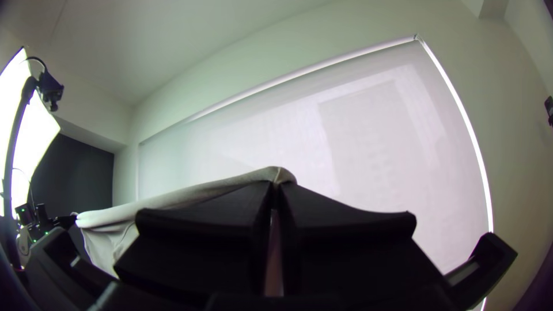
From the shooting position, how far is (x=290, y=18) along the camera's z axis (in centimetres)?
96.9

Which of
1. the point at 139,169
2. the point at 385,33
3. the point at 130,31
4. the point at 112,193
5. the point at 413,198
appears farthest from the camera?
the point at 112,193

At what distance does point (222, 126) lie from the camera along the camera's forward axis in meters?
0.906

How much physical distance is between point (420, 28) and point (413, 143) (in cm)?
57.7

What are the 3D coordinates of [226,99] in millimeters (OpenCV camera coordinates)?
(-238, -157, 940)

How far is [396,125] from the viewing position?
61.3 cm

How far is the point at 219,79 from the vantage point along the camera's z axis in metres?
1.013

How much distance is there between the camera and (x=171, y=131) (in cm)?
105.8

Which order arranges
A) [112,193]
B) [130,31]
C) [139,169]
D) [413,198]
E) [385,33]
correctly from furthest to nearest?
1. [112,193]
2. [139,169]
3. [130,31]
4. [385,33]
5. [413,198]

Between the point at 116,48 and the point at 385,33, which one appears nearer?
the point at 385,33

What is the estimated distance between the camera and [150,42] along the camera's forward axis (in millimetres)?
984

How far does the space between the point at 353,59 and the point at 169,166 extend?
107.2 centimetres

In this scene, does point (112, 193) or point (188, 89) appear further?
point (112, 193)

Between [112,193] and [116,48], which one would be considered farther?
[112,193]

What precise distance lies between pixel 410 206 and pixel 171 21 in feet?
4.684

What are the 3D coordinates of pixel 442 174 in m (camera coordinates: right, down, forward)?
(0.582, 0.151, 0.494)

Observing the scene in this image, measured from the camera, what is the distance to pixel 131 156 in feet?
3.930

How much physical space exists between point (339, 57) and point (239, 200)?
83.8 centimetres

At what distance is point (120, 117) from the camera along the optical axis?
1334mm

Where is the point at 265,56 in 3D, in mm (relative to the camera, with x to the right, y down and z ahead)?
(-48, -372, 937)

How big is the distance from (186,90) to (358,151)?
3.290 ft

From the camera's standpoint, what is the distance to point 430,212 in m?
0.475

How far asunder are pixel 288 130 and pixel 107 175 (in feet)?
5.567
